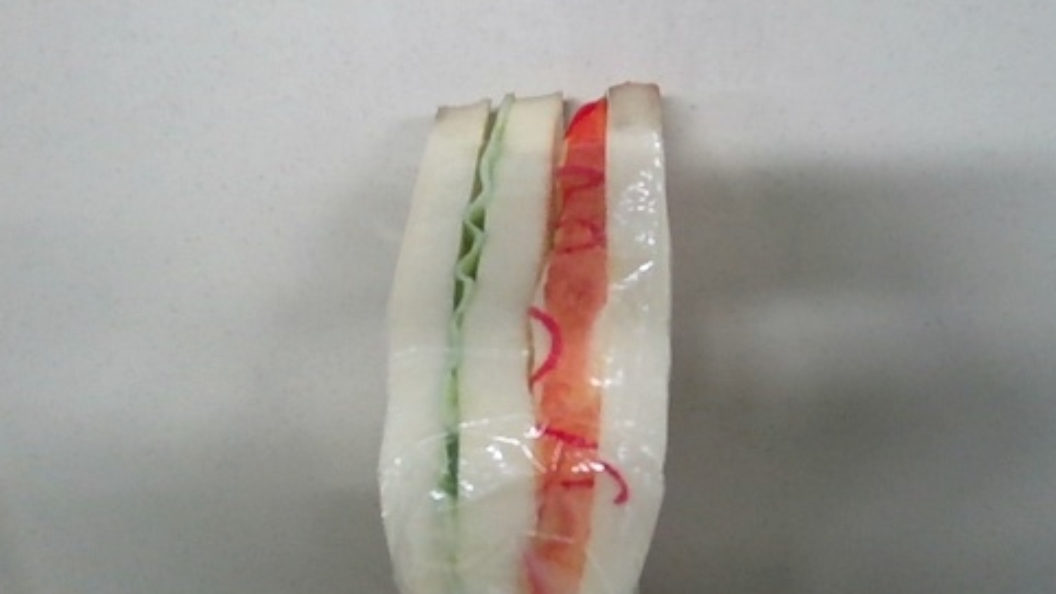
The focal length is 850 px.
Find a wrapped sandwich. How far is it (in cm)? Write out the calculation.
Pixel: (531, 400)
Edges: (380, 462), (662, 476)
Apparent span = sqrt((662 - 380)^2 + (476 - 462)^2) = 282 px
Real span ≈ 4.6 cm
Depth = focal length * real span / apparent span = 850 * 4.6 / 282 = 13.9 cm
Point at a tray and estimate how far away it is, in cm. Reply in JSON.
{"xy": [973, 356], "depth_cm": 20.7}
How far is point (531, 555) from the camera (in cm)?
13.0
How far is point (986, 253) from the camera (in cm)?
19.9
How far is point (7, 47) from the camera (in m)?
0.19
